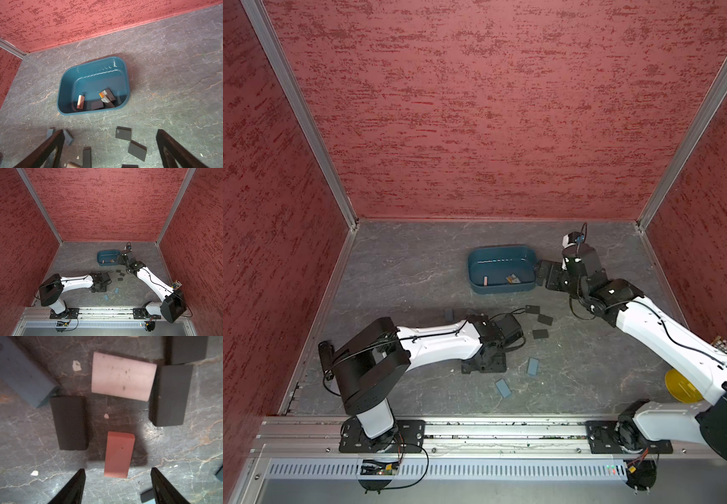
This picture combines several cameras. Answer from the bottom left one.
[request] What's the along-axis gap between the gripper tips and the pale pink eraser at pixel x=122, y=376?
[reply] 1.0 cm
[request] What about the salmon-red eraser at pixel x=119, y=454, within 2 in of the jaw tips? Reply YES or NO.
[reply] YES
